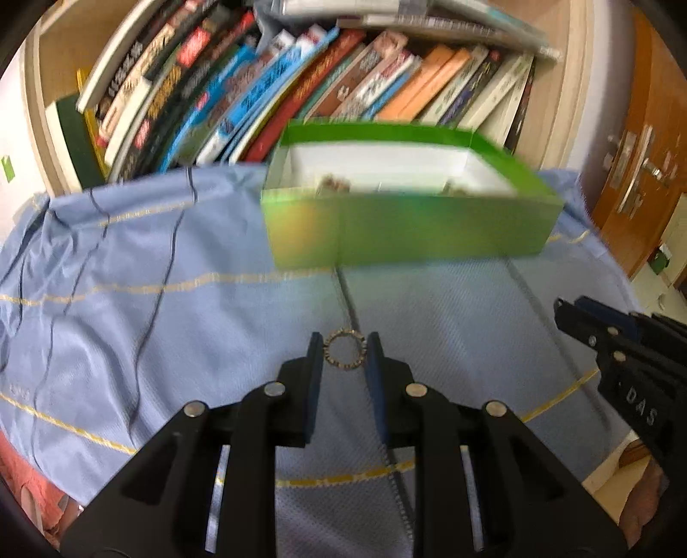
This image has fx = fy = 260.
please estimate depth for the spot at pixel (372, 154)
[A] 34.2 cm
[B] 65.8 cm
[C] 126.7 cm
[A] 34.2 cm
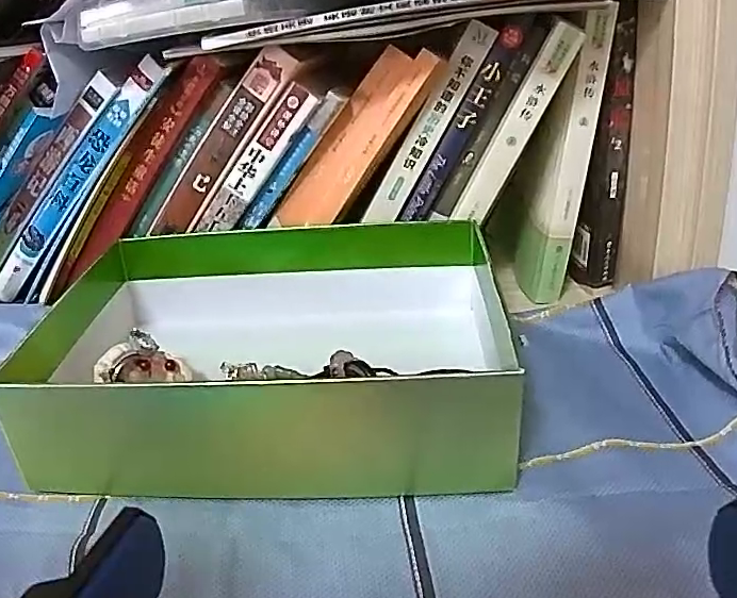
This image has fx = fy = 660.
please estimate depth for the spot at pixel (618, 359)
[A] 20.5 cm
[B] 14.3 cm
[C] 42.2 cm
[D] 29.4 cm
[C] 42.2 cm
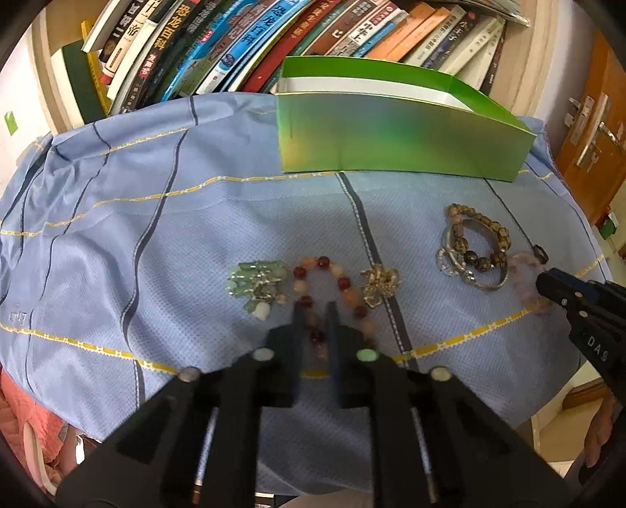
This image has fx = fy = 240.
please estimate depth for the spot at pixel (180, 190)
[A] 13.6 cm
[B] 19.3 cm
[B] 19.3 cm
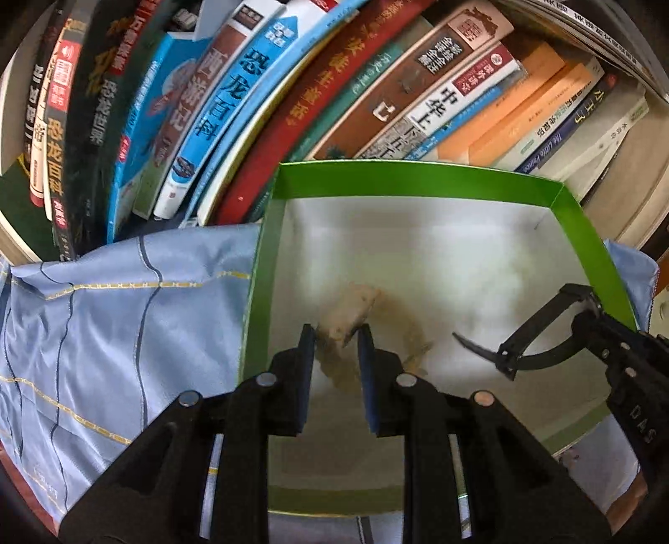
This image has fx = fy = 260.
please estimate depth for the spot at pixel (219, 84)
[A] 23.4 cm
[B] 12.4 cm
[B] 12.4 cm
